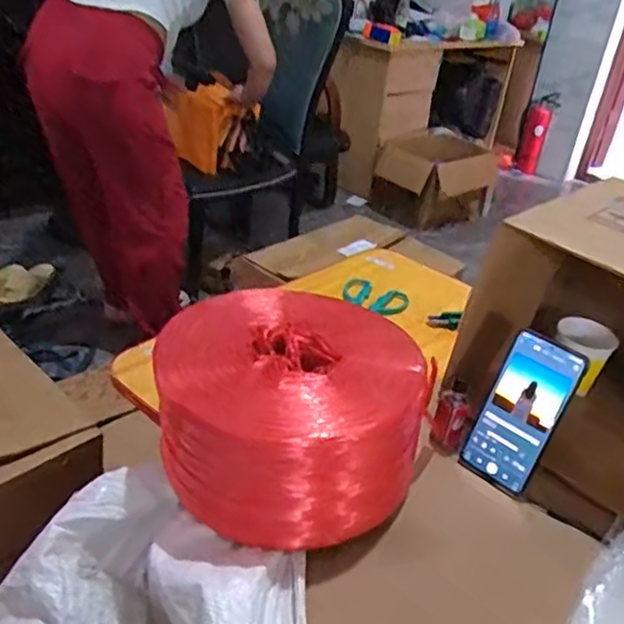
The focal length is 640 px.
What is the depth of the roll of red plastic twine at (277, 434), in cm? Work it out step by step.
Edges: (154, 375), (436, 375)
Actual size across the view ≈ 28.2 cm
Size in the image = 436 − 154 = 282 px
Depth = focal length × actual size / size in the image = 640 × 28.2 / 282 = 64.0 cm
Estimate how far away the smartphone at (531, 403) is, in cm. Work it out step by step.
Edges: (556, 343), (487, 481)
Actual size across the view ≈ 15.6 cm
Size in the image = √((556 − 487)² + (481 − 343)²) = 154 px
Depth = focal length × actual size / size in the image = 640 × 15.6 / 154 = 64.8 cm
